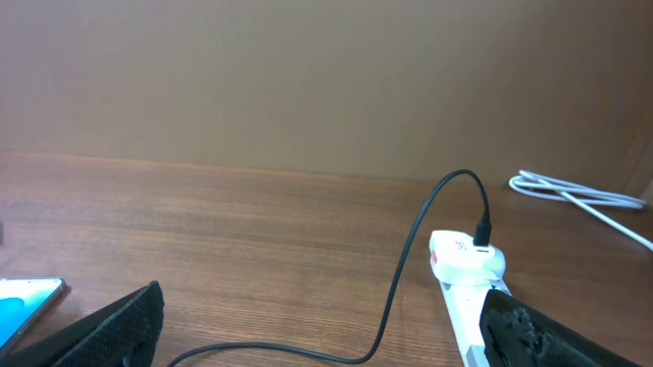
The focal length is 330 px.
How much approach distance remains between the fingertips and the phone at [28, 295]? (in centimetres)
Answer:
Around 17.2 centimetres
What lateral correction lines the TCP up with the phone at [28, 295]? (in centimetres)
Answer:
29.0 centimetres to the left
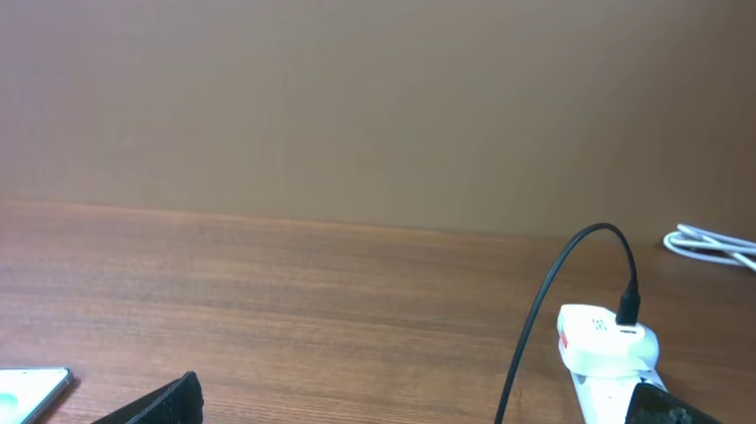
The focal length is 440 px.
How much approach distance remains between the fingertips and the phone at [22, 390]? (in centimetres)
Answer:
Around 17.2 centimetres
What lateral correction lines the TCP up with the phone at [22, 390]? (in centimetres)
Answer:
29.0 centimetres to the left
